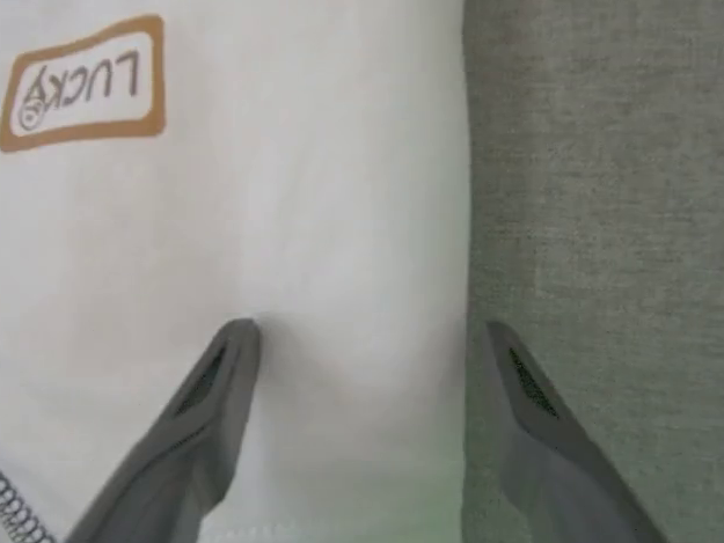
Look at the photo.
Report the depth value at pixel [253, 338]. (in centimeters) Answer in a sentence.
From the viewpoint of this photo, pixel [253, 338] is 10.3 centimetres away.
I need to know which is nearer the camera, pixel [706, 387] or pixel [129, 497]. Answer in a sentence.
Comparing pixel [706, 387] with pixel [129, 497], the nearer to the camera is pixel [129, 497].
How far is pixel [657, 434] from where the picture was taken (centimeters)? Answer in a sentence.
The scene depth at pixel [657, 434] is 10.5 centimetres.
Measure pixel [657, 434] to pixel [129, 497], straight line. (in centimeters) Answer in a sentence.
The vector from pixel [657, 434] to pixel [129, 497] has a length of 9.0 centimetres.
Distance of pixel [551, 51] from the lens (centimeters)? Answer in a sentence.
The camera is separated from pixel [551, 51] by 11.1 centimetres.
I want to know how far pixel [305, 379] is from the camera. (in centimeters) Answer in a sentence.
The z-distance from the camera to pixel [305, 379] is 10.6 centimetres.
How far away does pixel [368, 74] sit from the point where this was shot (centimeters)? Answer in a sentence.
The depth of pixel [368, 74] is 10.2 centimetres.
